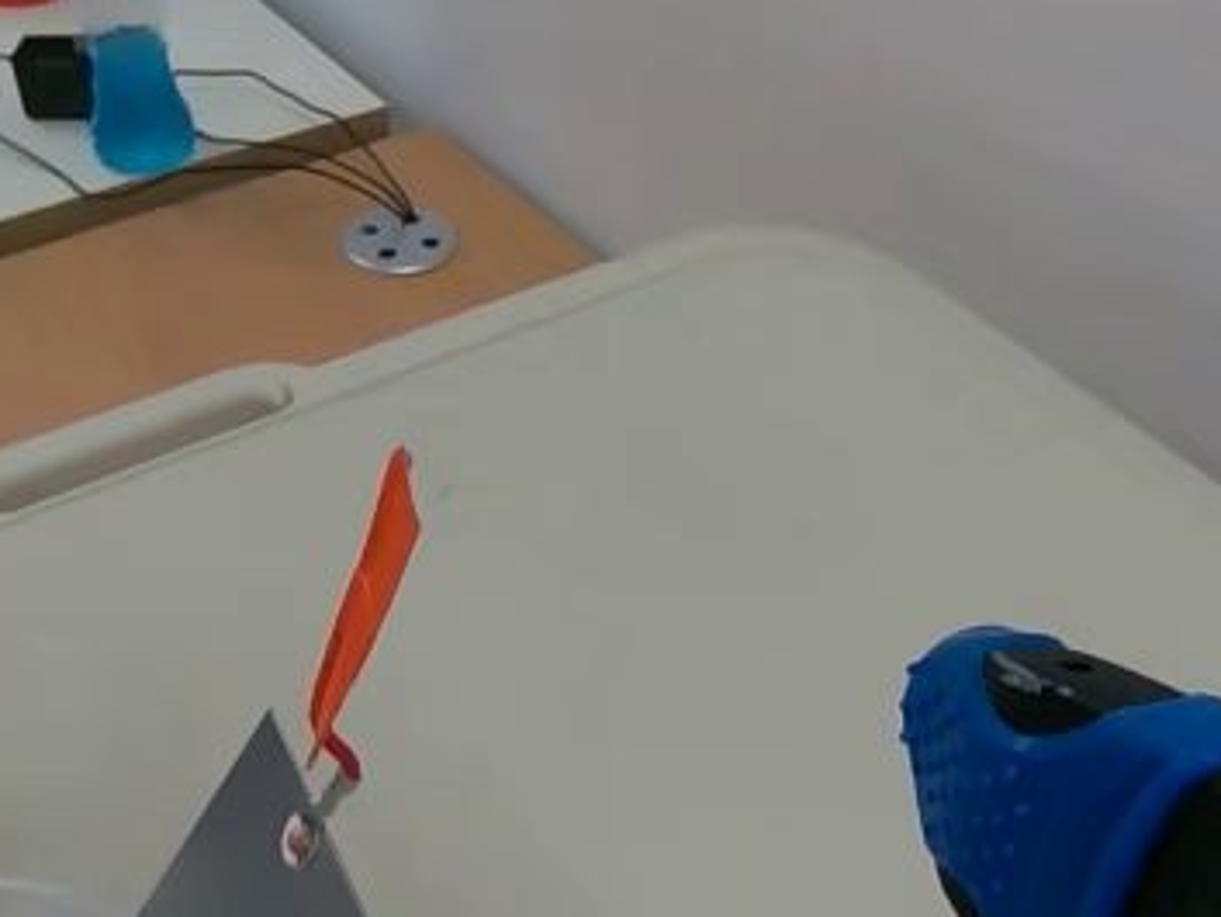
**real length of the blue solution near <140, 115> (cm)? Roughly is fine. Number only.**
9

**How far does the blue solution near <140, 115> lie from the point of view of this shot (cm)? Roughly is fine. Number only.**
89

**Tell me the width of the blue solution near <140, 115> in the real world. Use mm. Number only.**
56

